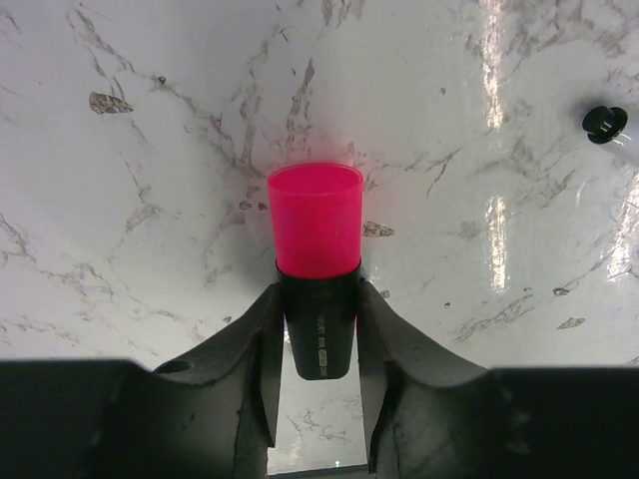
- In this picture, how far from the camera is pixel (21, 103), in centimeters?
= 10.1
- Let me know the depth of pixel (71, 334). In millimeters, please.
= 169
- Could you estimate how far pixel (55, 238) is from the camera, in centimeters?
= 13.2
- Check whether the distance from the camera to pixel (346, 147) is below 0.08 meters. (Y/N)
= N
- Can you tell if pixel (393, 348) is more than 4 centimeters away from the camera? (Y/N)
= Y
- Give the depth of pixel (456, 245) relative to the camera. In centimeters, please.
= 13.6
